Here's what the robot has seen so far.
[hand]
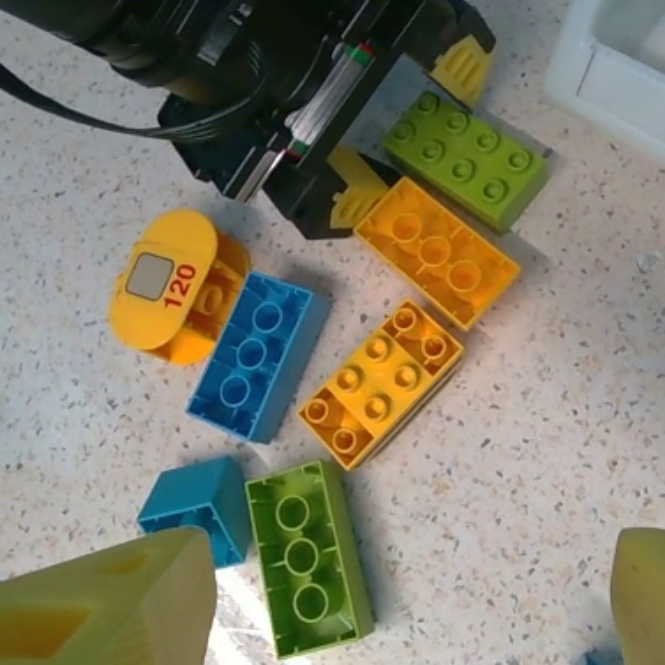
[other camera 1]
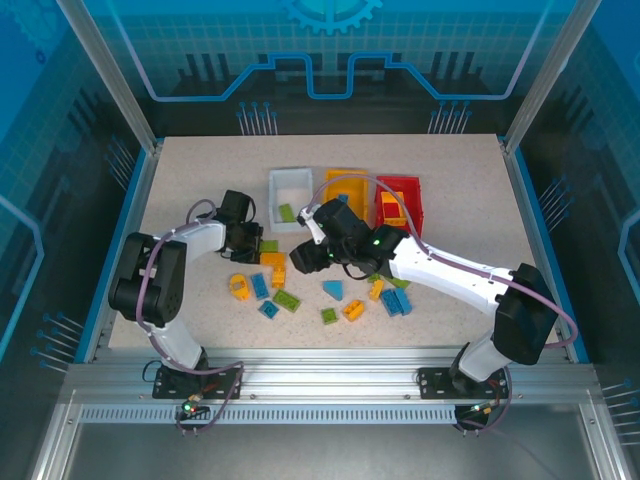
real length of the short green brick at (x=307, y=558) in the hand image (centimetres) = 6
